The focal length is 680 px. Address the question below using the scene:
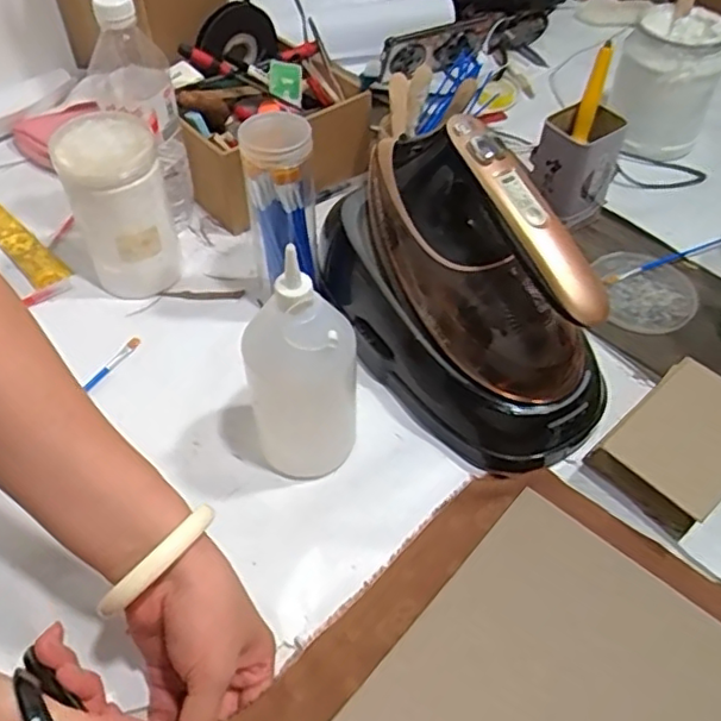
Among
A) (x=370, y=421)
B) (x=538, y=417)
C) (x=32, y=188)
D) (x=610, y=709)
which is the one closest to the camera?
(x=610, y=709)

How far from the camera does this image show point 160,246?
2.077 feet

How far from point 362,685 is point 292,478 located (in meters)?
0.160

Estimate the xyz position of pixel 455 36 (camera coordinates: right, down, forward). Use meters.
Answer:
(0.126, -0.431, 0.889)

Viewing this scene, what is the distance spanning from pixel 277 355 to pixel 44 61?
0.645 m

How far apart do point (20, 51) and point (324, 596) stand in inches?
29.57

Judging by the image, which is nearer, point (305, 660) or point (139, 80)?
point (305, 660)

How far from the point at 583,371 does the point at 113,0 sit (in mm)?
492

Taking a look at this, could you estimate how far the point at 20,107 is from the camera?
83.4 centimetres

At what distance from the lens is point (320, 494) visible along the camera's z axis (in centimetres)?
52.9

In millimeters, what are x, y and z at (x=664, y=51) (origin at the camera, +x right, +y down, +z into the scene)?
(342, -347, 753)

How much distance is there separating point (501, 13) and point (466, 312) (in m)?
0.671

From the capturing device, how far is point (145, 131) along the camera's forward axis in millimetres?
583

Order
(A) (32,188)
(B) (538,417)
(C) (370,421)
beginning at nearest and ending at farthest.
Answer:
(B) (538,417) → (C) (370,421) → (A) (32,188)

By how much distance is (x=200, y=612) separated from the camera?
1.235ft

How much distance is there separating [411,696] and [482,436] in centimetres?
19.5

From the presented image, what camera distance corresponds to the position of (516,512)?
52.1 centimetres

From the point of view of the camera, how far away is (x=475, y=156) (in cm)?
47.8

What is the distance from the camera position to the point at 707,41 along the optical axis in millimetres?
775

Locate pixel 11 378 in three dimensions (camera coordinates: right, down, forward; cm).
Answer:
(-19.1, 1.0, 36.9)

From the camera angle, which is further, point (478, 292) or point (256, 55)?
point (256, 55)

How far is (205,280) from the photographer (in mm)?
683

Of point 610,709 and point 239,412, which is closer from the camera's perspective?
point 610,709
